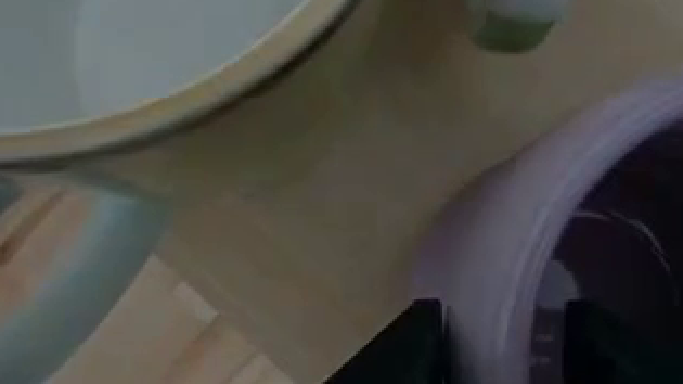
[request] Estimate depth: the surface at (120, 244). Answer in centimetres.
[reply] 15.4 centimetres
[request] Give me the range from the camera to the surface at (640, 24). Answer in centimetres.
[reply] 19.4 centimetres
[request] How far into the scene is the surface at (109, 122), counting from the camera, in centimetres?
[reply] 7.6 centimetres
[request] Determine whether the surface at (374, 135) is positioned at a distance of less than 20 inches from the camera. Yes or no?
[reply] yes
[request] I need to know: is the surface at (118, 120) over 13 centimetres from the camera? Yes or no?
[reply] no
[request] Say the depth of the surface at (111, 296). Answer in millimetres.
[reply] 150 millimetres
